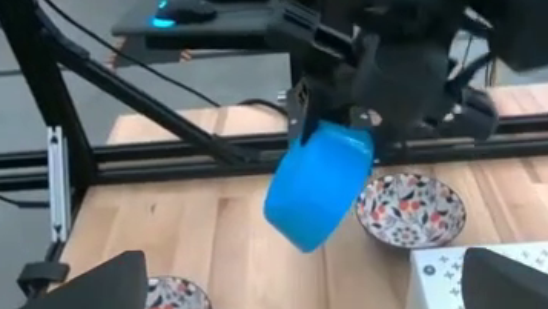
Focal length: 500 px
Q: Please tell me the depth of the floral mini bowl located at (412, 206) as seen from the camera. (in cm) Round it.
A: 61 cm
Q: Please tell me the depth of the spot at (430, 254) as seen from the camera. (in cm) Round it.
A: 40 cm
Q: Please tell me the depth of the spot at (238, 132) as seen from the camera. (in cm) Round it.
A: 80 cm
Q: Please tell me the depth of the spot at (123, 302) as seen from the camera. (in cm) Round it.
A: 9 cm
